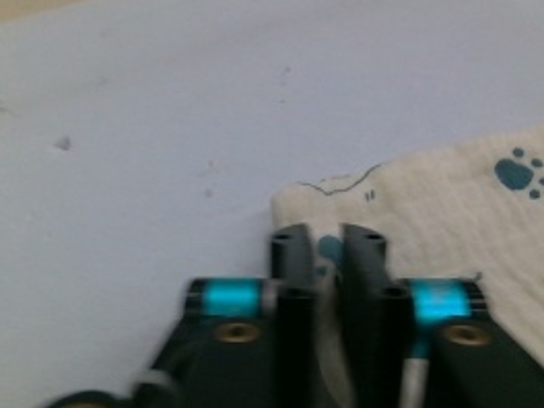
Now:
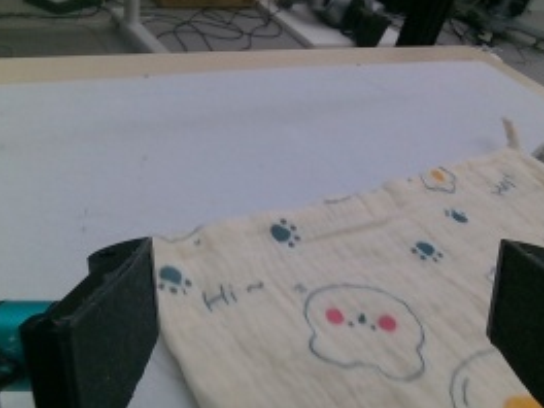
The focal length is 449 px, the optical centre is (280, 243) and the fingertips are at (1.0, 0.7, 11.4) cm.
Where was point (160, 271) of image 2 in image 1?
[319, 246]
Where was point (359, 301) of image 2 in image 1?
out of view
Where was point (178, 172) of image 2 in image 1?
[334, 83]
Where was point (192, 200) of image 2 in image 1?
[359, 127]
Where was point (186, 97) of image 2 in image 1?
out of view
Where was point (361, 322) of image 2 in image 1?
out of view
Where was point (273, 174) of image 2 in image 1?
[486, 70]
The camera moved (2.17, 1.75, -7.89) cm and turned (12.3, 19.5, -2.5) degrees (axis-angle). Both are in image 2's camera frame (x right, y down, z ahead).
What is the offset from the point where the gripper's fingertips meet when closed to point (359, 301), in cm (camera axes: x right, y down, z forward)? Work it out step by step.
Match in image 1: out of view, so can't triangulate
Estimated depth ≈ 21.0 cm
Right of the camera = (x - centre x) × depth / focal length = (359 - 280) × 21.0 / 449 = 3.7 cm
Down from the camera = (y - centre y) × depth / focal length = (301 - 243) × 21.0 / 449 = 2.7 cm
From the fingertips = (right, down, depth) - fingertips = (3.7, 2.7, 21.0) - (1.0, 0.7, 11.4) = (2.7, 2.0, 9.6) cm
Between the fingers? no
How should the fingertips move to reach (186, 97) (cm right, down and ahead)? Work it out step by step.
Match in image 1: out of view, so can't triangulate
Estimated depth ≈ 30.5 cm
Right of the camera = (x - centre x) × depth / focal length = (186 - 280) × 30.5 / 449 = -6.4 cm
Down from the camera = (y - centre y) × depth / focal length = (97 - 243) × 30.5 / 449 = -9.9 cm
From the fingertips = (right, down, depth) - fingertips = (-6.4, -9.9, 30.5) - (1.0, 0.7, 11.4) = (-7.4, -10.6, 19.1) cm
Between the fingers? no
